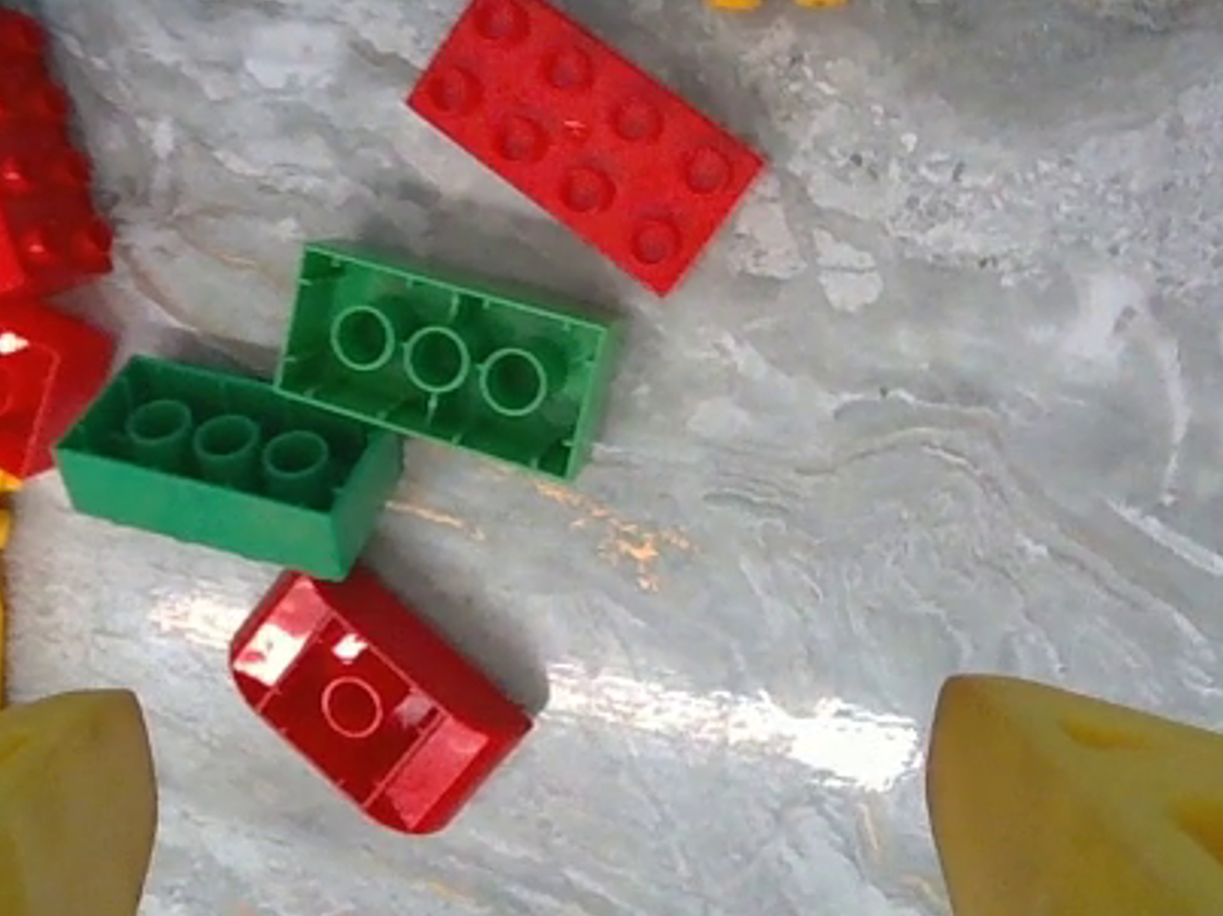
**Looking at the picture, what's the actual width of the rounded red brick located at x=365, y=702? Tell me briefly.**
Just about 0.04m.

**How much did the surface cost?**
I can't tell the surface's cost from the photo.

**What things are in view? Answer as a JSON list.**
["red bricks", "green bricks", "yellow gripper fingers", "gray marbled surface"]

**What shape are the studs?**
Round

**If you measured the rounded red brick located at x=365, y=702 with a tape, what would you get along its longest side? Tell me briefly.**
It's about 0.06m long.

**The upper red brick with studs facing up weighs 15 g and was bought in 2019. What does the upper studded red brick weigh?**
15 g

